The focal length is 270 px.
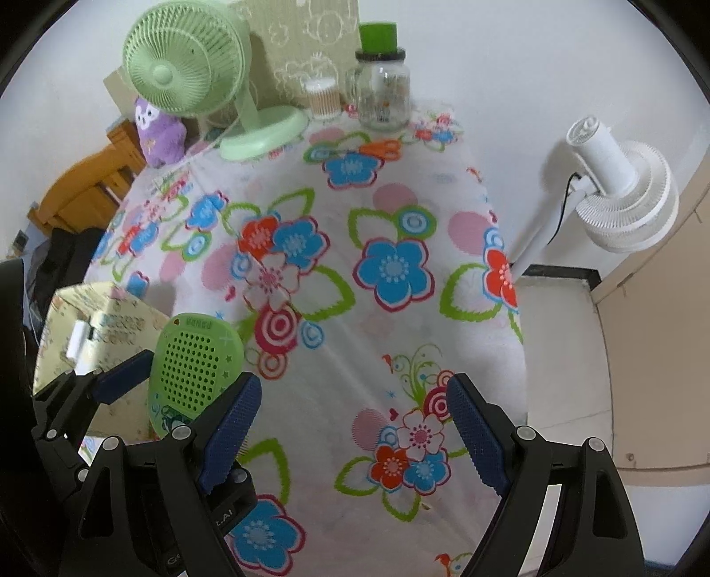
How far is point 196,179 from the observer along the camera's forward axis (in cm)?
38.9

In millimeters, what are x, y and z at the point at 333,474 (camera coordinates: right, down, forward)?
(-16, 142, 195)

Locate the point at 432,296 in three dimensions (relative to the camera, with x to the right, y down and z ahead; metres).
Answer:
(0.075, -0.007, 0.250)

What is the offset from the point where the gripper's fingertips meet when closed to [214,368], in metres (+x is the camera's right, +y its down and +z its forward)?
(-0.082, 0.001, 0.013)

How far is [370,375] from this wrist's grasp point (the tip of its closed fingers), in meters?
0.102

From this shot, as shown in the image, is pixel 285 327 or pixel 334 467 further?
pixel 285 327

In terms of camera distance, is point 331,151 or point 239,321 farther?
point 331,151

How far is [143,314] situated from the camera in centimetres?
22.8

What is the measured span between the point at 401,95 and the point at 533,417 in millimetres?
1070

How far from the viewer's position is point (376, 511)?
6.98 inches

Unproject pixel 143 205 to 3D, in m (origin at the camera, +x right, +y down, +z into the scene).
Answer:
(-0.409, -0.193, 0.393)

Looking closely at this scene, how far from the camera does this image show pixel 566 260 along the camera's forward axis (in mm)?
873

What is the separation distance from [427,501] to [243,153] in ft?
1.718

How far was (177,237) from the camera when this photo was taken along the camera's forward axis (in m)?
0.332

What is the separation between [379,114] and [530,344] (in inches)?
38.64

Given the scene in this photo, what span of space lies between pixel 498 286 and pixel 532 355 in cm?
88.3

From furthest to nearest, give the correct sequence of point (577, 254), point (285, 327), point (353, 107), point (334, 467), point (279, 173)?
point (577, 254) > point (353, 107) > point (279, 173) > point (285, 327) > point (334, 467)

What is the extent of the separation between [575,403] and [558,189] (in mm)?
824

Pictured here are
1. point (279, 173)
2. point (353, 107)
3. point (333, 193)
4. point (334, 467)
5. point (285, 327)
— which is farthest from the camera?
point (353, 107)

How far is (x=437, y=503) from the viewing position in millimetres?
174

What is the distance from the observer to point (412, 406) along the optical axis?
8.34 inches

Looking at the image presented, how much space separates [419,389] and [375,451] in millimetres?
64

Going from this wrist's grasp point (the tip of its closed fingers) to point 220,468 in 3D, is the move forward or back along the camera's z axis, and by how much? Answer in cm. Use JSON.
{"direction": "back", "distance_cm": 6.1}

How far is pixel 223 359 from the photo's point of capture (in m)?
0.143

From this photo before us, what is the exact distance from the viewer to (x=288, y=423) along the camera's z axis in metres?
0.217

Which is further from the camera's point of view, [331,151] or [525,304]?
[525,304]

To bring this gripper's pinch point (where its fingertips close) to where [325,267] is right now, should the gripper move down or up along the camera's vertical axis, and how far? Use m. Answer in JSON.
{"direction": "up", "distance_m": 0.074}
